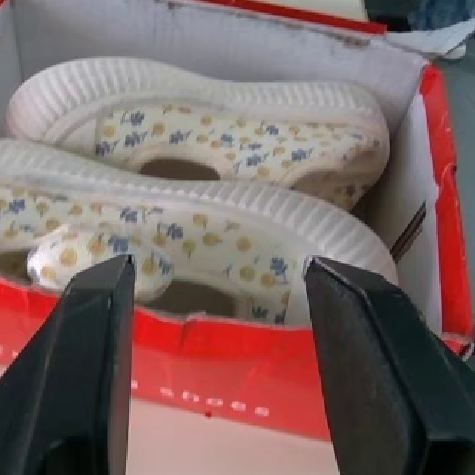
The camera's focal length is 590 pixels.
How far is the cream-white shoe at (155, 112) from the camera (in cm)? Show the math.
Physical size: about 15.0 cm
Edges: (19, 89), (387, 152)
Size in the image = sqrt((387 - 19)^2 + (152 - 89)^2) = 373 px
Distance from the camera = focal length * physical size / size in the image = 590 * 15.0 / 373 = 23.7 cm
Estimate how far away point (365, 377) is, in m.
0.07
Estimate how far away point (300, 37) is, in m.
0.25
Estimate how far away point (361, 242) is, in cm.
18.9
